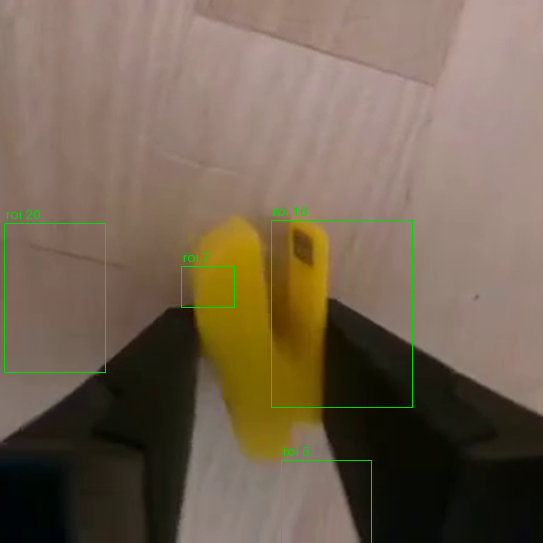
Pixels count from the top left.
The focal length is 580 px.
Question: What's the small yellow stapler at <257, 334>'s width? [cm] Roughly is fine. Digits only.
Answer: 2

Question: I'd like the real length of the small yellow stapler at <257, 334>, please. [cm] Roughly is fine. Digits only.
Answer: 4

